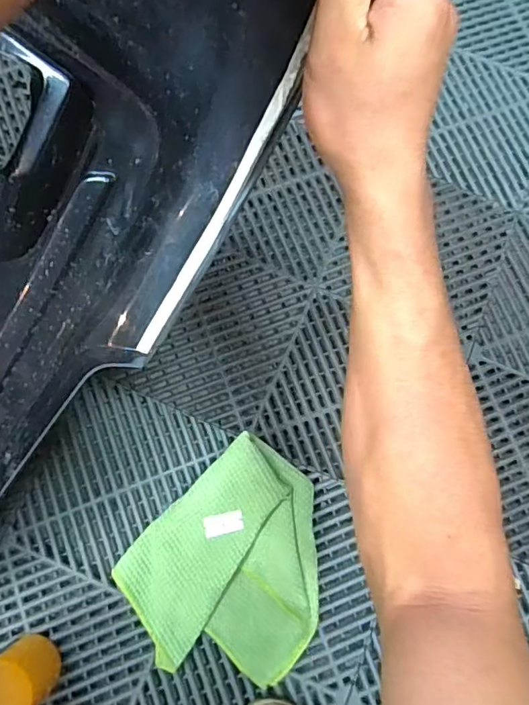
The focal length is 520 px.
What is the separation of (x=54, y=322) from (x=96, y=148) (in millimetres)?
156

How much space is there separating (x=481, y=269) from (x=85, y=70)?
1.589 feet

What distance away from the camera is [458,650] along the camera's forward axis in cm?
24.6

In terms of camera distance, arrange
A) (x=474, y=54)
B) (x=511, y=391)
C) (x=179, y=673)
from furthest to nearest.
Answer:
1. (x=474, y=54)
2. (x=511, y=391)
3. (x=179, y=673)

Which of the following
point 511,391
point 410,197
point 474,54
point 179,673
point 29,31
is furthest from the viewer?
point 474,54

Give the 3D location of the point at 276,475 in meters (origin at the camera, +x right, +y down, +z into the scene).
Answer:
(0.013, 0.132, 0.557)

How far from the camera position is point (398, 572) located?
288mm

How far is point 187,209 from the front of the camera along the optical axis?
0.40 metres

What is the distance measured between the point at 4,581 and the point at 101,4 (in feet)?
1.77

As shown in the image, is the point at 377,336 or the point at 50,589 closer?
the point at 377,336

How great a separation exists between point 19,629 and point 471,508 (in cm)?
49.6

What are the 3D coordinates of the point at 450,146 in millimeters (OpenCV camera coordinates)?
(241, -267, 674)

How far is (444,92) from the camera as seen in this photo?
0.69 meters

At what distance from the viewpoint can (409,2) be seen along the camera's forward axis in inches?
8.75

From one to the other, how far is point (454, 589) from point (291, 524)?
0.28 meters

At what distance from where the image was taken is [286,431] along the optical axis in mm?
588

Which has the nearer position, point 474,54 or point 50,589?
point 50,589

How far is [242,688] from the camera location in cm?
53.3

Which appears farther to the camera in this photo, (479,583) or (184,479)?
(184,479)

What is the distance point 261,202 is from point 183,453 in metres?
0.32

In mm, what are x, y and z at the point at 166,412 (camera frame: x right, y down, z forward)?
(-112, 68, 591)

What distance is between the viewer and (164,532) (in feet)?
1.78

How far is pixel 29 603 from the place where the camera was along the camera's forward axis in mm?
544
